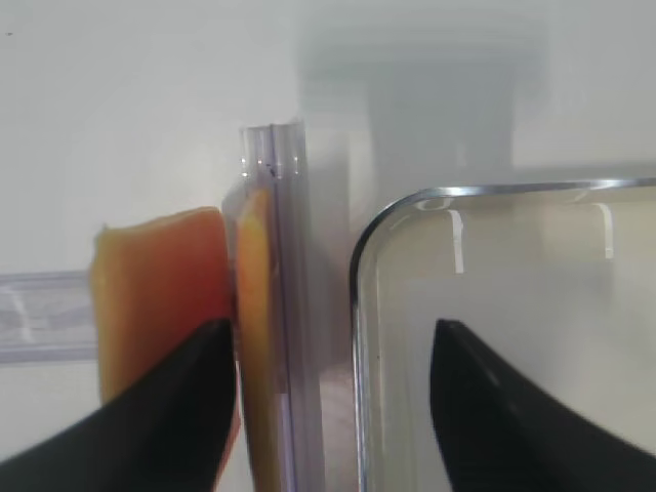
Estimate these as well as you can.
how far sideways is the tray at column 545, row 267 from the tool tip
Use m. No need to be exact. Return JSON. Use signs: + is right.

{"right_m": 0.08}

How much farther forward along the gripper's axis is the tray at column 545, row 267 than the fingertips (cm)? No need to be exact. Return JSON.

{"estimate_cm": 7}

